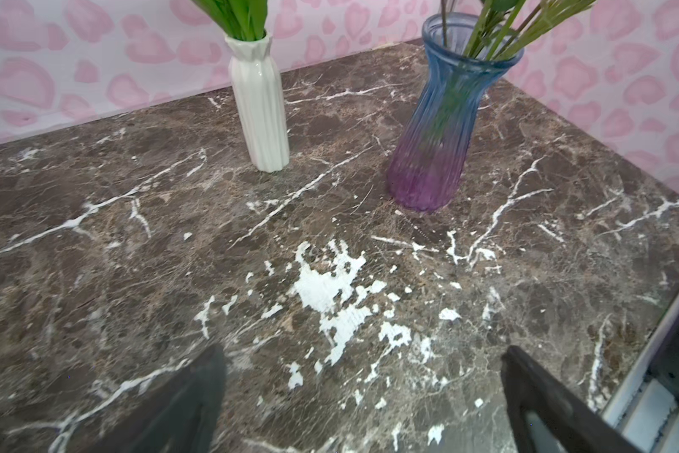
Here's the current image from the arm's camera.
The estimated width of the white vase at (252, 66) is 5.8 cm.
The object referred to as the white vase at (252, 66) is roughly 17.5 cm long.
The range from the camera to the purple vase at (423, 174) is 37.1 cm.
